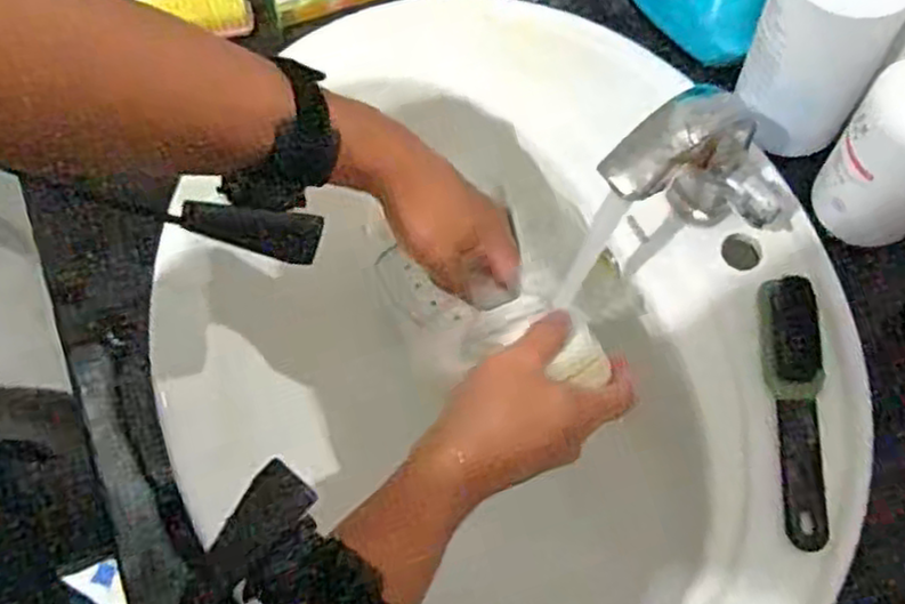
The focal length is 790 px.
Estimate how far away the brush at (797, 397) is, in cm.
49.7
